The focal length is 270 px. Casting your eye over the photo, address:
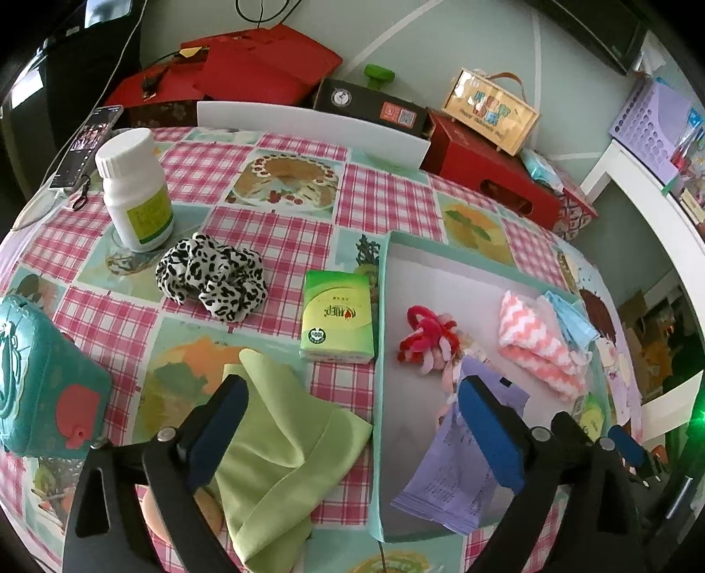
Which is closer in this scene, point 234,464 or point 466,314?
point 234,464

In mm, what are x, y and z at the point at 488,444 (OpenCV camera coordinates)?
(49, 50, 78)

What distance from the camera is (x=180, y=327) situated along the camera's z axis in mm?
167

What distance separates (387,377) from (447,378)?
0.142 ft

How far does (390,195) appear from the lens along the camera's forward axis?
308 millimetres

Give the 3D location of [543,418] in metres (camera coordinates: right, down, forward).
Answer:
(0.186, 0.111, 0.194)

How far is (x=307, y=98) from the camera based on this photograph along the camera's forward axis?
0.343m

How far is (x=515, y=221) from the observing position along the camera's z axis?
37.7 centimetres

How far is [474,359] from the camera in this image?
15.8 cm

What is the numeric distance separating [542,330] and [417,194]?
22.6 centimetres

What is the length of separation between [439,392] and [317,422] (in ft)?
0.314

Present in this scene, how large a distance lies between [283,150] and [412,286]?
0.800 feet

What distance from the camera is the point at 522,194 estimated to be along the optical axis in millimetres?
455

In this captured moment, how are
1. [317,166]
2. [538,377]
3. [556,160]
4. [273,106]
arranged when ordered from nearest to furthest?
[538,377] < [317,166] < [273,106] < [556,160]

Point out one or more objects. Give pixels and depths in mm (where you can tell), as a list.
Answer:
- shallow teal-rimmed tray [384,336]
- purple packet [458,459]: 125 mm
- teal pouch [44,379]
- white pill bottle [135,190]: 139 mm
- phone [86,146]
- light green cloth [282,450]: 137 mm

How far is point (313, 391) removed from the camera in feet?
0.557

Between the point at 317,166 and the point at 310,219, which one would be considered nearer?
the point at 310,219

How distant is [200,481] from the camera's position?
6.0 cm
